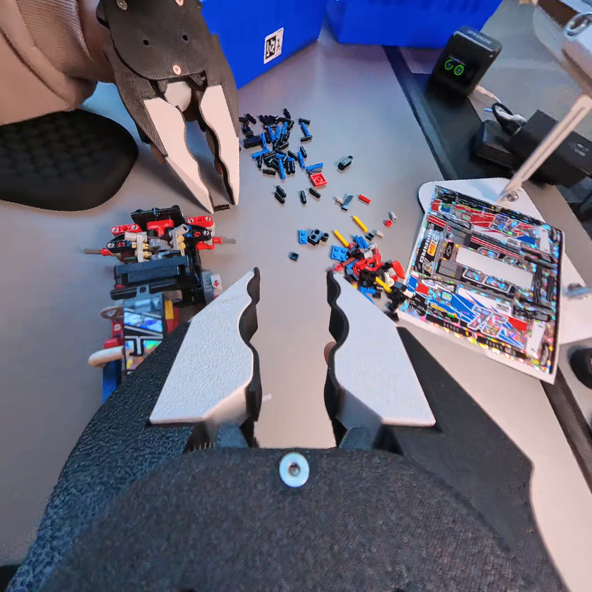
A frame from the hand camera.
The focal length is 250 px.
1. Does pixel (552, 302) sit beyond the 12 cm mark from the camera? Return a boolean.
true
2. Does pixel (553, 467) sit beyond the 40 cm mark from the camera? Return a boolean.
false
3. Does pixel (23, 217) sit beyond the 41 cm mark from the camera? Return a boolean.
false
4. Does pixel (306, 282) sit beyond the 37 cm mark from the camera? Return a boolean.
false
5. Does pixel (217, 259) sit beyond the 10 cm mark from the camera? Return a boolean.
true
